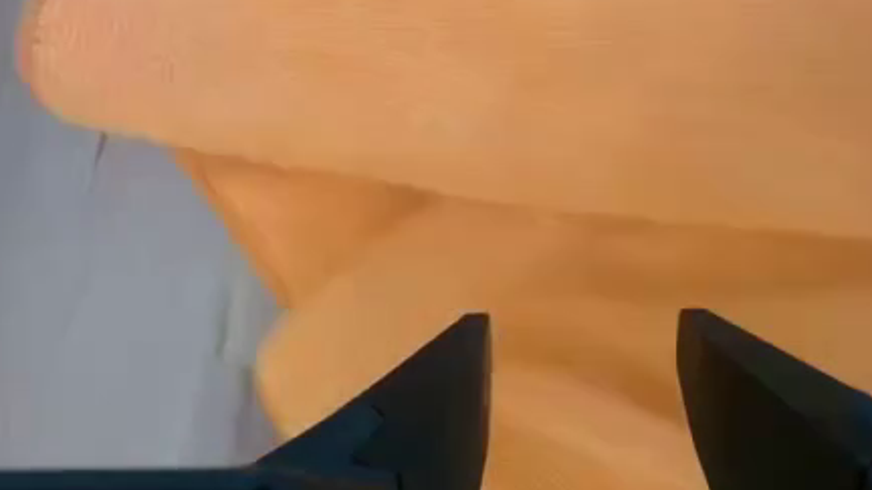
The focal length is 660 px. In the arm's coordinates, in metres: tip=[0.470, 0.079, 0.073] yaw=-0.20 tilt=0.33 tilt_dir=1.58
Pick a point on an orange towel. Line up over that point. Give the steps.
Orange towel: pixel (677, 158)
Spot straight below the gripper: (577, 291)
Offset right in the image ≈ 0.024 m
Offset up in the image ≈ 0.033 m
Image right, in the arm's axes = (cos(yaw), sin(yaw)) = (cos(-0.20), sin(-0.20)) = (0.980, -0.199)
Image up, in the arm's axes = (-sin(yaw), cos(yaw)) = (0.199, 0.980)
Move = offset right × image right + offset up × image up = 0.024 × (0.980, -0.199) + 0.033 × (0.199, 0.980) = (0.030, 0.028) m
Goal = tip + move = (0.470, 0.079) + (0.030, 0.028) = (0.500, 0.107) m
Distance to move = √(0.030² + 0.028²) = 0.041 m
Lined up to begin with (within 0.02 m)? 0.041 ≥ 0.02, so no
